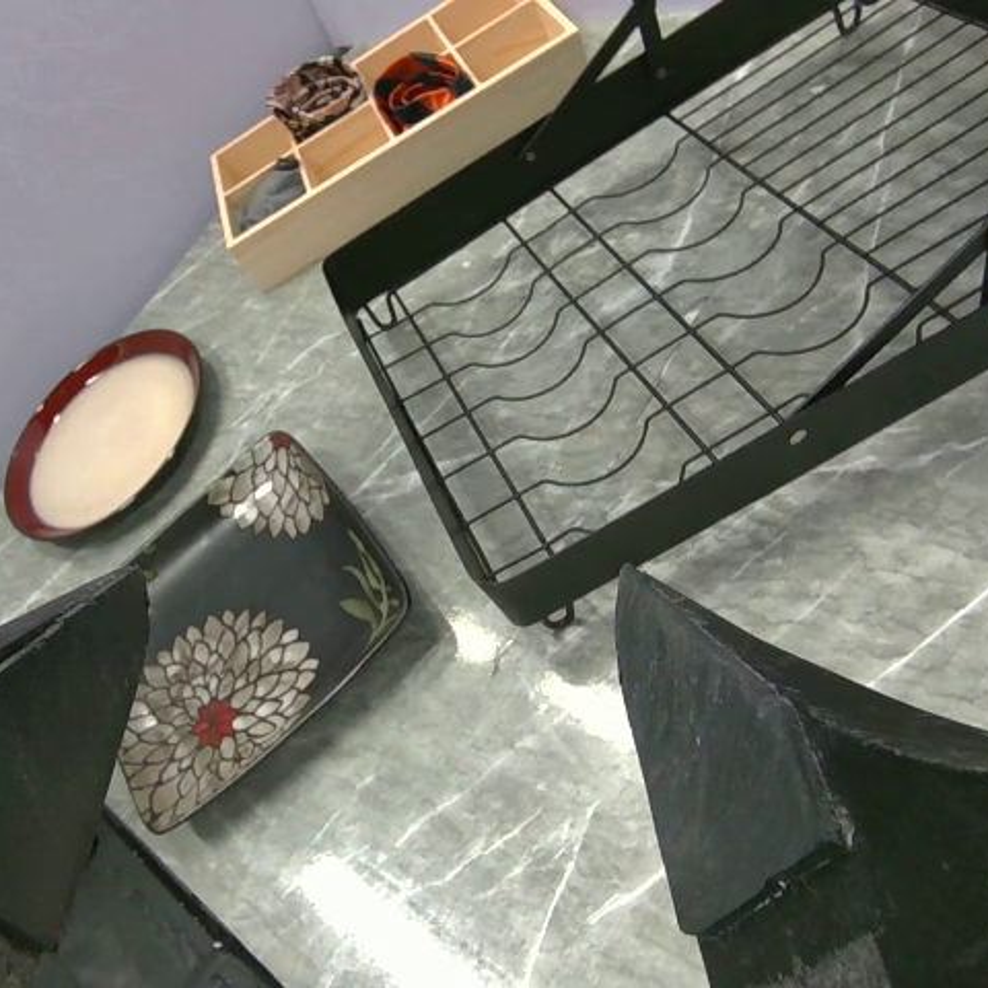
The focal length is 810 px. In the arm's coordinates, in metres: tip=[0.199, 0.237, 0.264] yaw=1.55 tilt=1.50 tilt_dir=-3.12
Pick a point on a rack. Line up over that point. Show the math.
Rack: at (707, 276)
Going straight down, the gripper lands at: (679, 851)
Offset right in the picture ~ 0.074 m
Offset up in the picture ~ 0.307 m
Picture right, in the arm's axes = (cos(yaw), sin(yaw)) = (cos(1.55), sin(1.55)) = (0.021, 1.000)
Picture up, in the arm's axes = (-sin(yaw), cos(yaw)) = (-1.000, 0.021)
Move = offset right * picture right + offset up * picture up = 0.074 * (0.021, 1.000) + 0.307 * (-1.000, 0.021) = (-0.305, 0.080) m
New position = tip + move = (0.199, 0.237) + (-0.305, 0.080) = (-0.106, 0.317) m
Distance to move = sqrt((-0.305)**2 + 0.080**2) = 0.315 m
Already lined up (within 0.02 m)? 0.315 >= 0.02, so no
